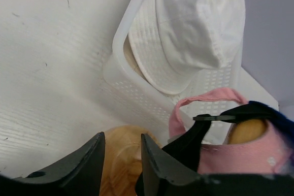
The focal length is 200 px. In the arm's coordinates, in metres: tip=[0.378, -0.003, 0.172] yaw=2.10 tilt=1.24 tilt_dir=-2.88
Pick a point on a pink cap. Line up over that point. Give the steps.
Pink cap: pixel (238, 152)
Where the gripper would land: (57, 149)
Gap right in the image ≈ 0.057 m
Gap up in the image ≈ -0.012 m
Image right, in the arm's axes = (cos(yaw), sin(yaw)) = (cos(2.10), sin(2.10)) = (-0.505, 0.863)
Image up, in the arm's axes = (-sin(yaw), cos(yaw)) = (-0.863, -0.505)
Move = gap right * image right + gap up * image up = 0.057 * (-0.505, 0.863) + (-0.012) * (-0.863, -0.505) = (-0.018, 0.055) m
Goal = tip + move = (0.378, -0.003) + (-0.018, 0.055) = (0.360, 0.052) m
Distance to move = sqrt((-0.018)^2 + 0.055^2) = 0.058 m
Lined up before moving (within 0.02 m)? 0.058 >= 0.02, so no
